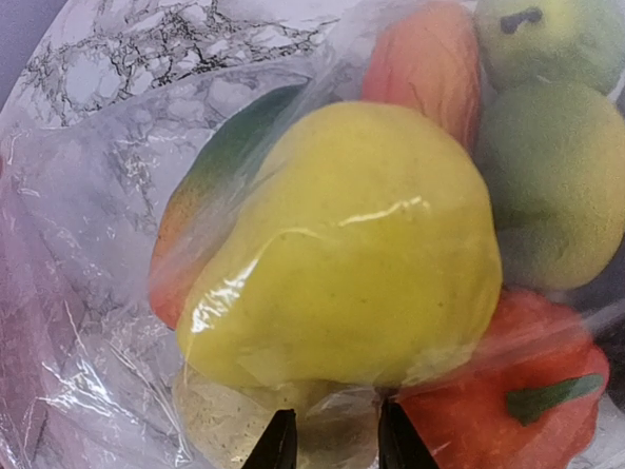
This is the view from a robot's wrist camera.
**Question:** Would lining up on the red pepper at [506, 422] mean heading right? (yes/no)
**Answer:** Yes

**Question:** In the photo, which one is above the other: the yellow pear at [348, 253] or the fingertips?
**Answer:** The yellow pear at [348, 253]

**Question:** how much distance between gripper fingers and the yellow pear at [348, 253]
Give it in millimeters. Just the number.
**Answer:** 53

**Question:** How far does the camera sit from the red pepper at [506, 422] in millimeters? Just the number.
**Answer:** 92

